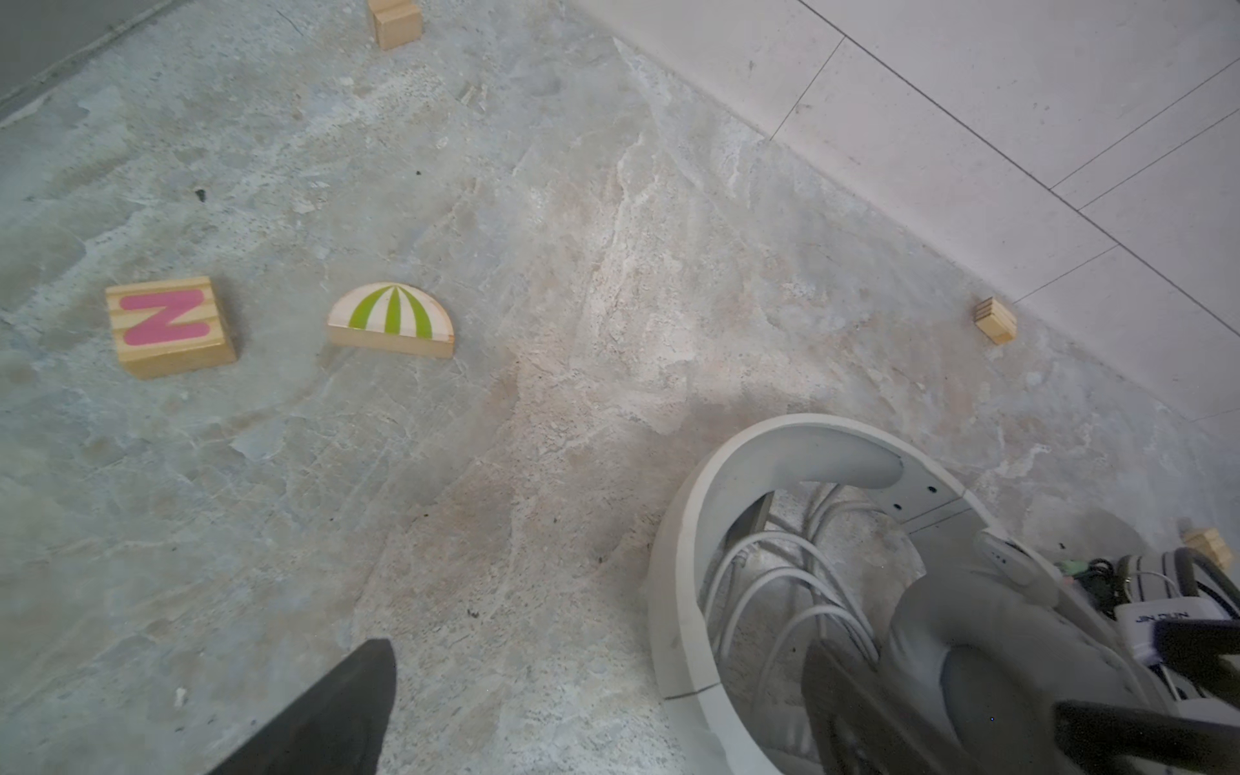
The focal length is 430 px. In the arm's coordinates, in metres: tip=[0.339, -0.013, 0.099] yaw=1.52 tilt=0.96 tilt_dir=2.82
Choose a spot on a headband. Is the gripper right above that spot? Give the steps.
Headband: pixel (676, 605)
Going straight down, the gripper lands at: (512, 652)
Error right in the picture ≈ 0.046 m
Error up in the picture ≈ 0.014 m
Picture right, in the arm's axes = (cos(yaw), sin(yaw)) = (cos(1.52), sin(1.52)) = (0.051, 0.999)
Picture up, in the arm's axes = (-sin(yaw), cos(yaw)) = (-0.999, 0.051)
Move = error right × picture right + error up × picture up = 0.046 × (0.051, 0.999) + 0.014 × (-0.999, 0.051) = (-0.012, 0.047) m
New position = tip + move = (0.339, -0.013) + (-0.012, 0.047) = (0.327, 0.034) m
Length of the move = √((-0.012)² + 0.047²) = 0.049 m
Lined up (within 0.02 m)? 0.049 ≥ 0.02, so no
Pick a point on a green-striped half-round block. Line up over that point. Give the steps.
Green-striped half-round block: pixel (392, 318)
Going straight down, the gripper lands at: (512, 652)
Error right in the picture ≈ -0.065 m
Error up in the picture ≈ 0.122 m
Picture right, in the arm's axes = (cos(yaw), sin(yaw)) = (cos(1.52), sin(1.52)) = (0.051, 0.999)
Picture up, in the arm's axes = (-sin(yaw), cos(yaw)) = (-0.999, 0.051)
Move = error right × picture right + error up × picture up = -0.065 × (0.051, 0.999) + 0.122 × (-0.999, 0.051) = (-0.125, -0.059) m
New position = tip + move = (0.339, -0.013) + (-0.125, -0.059) = (0.214, -0.072) m
Length of the move = √((-0.125)² + (-0.059)²) = 0.138 m
Already lined up (within 0.02 m)? 0.138 ≥ 0.02, so no
